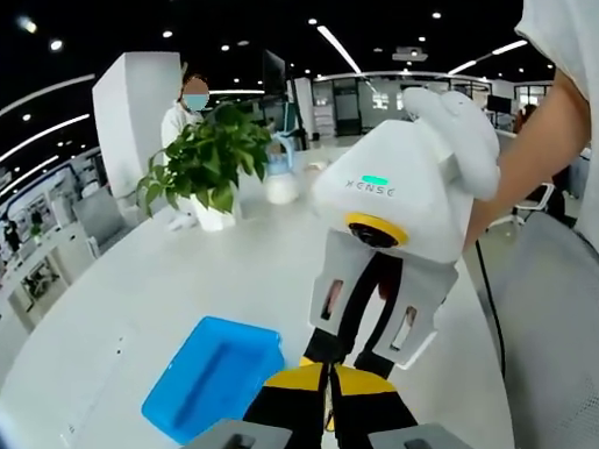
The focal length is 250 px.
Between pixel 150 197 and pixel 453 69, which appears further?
pixel 453 69

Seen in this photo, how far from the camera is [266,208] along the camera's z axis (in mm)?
776

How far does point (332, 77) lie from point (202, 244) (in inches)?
239.04

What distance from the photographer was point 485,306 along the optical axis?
0.276 metres

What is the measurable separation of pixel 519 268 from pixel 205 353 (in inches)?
17.51

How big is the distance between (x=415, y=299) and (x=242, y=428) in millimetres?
113

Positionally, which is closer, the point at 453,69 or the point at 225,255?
the point at 225,255

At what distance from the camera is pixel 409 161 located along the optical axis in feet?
0.272

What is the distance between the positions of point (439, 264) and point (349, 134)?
6267mm

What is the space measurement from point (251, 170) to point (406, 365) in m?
0.596

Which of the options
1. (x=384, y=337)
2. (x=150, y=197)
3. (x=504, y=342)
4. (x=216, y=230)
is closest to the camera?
(x=384, y=337)

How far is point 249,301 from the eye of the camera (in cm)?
40.0

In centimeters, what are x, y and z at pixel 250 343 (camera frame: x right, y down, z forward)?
(-6.8, 15.3, 29.1)

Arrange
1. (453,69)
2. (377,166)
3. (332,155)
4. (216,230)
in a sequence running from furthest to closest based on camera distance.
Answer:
(453,69), (332,155), (216,230), (377,166)

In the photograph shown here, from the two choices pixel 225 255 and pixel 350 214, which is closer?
pixel 350 214

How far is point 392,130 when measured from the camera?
3.61 inches

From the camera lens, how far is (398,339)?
0.124 metres

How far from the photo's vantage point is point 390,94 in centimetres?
507.0

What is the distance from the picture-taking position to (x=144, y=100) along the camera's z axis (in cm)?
233.4

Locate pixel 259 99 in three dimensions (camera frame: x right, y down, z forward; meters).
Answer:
(-0.934, -2.744, 4.878)

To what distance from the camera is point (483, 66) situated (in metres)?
3.584

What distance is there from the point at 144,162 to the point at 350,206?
3.185 meters

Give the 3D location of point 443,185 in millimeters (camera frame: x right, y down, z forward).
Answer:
(54, -16, 81)
